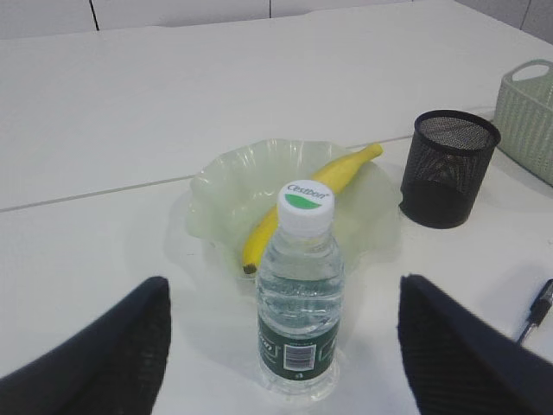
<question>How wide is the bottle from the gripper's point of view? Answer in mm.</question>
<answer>About 54 mm</answer>
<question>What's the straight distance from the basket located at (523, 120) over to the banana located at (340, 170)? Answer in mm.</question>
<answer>About 255 mm</answer>
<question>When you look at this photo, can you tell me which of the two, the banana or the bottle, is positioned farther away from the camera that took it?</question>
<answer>The banana</answer>
